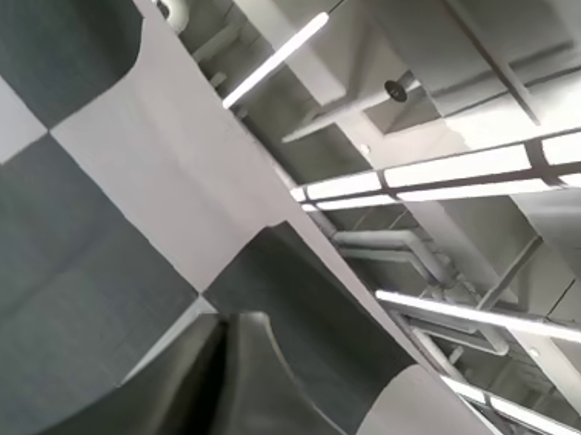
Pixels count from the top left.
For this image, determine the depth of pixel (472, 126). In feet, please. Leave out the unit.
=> 8.4
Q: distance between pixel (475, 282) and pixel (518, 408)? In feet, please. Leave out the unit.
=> 2.8
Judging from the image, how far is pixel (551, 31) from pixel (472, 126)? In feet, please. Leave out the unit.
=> 2.2
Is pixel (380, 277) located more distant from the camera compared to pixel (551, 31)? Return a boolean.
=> true
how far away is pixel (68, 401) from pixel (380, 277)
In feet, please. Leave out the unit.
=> 14.9
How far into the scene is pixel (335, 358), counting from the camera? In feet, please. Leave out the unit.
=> 1.5
